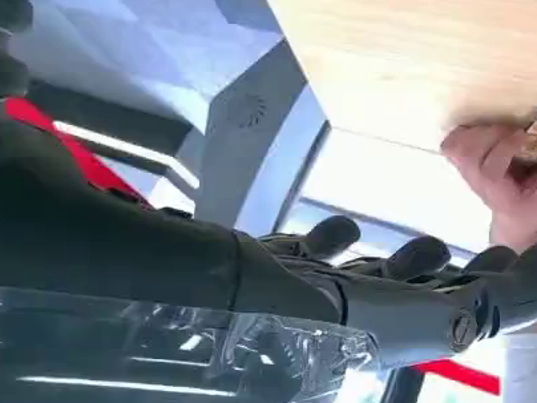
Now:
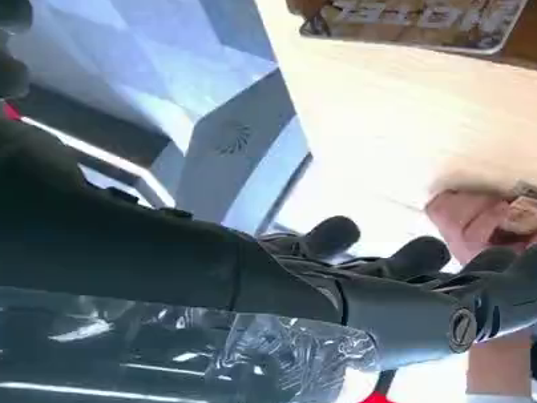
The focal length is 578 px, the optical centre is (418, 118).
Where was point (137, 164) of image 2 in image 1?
[162, 152]
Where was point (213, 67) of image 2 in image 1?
[223, 47]
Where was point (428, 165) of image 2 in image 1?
[438, 102]
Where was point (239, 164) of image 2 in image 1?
[258, 136]
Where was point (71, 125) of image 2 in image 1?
[91, 121]
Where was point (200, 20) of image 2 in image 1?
[204, 1]
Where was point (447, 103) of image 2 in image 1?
[449, 29]
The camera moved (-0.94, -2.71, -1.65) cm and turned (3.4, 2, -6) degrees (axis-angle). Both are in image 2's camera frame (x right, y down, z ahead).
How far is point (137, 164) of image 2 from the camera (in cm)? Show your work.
Same point in image 1: (162, 152)
Lens distortion: small
Corrected for the turn = (162, 152) rotated by (-3.4, -2, 6) degrees = (132, 159)
Parallax in x = 132 - 137 = -5 px, too small to triangulate
Depth by eye ≈ 317.6 cm
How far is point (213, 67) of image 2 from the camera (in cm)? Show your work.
Same point in image 1: (223, 47)
Lens distortion: small
Corrected for the turn = (223, 47) rotated by (-3.4, -2, 6) degrees = (208, 60)
Parallax in y = 60 - 67 = -7 px, too small to triangulate
Depth by eye ≈ 234.9 cm
